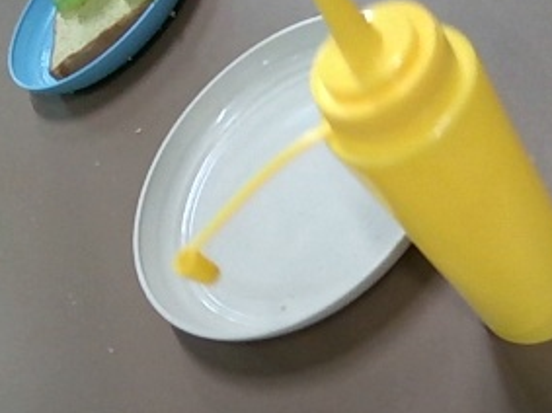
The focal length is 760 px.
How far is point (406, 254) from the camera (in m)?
0.35
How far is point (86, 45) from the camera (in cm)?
58.0
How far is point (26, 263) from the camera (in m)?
0.53
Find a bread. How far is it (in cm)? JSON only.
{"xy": [84, 32], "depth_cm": 59.1}
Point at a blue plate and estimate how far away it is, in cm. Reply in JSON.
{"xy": [34, 36], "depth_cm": 64.7}
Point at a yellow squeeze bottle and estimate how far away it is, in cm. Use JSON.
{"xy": [410, 106], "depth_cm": 19.0}
